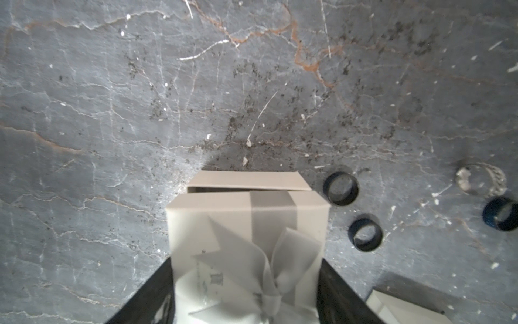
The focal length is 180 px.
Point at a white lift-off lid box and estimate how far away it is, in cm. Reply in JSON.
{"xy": [246, 224], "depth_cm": 7.6}
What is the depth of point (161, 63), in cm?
11.5
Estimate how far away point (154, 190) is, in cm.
13.4
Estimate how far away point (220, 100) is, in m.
0.12
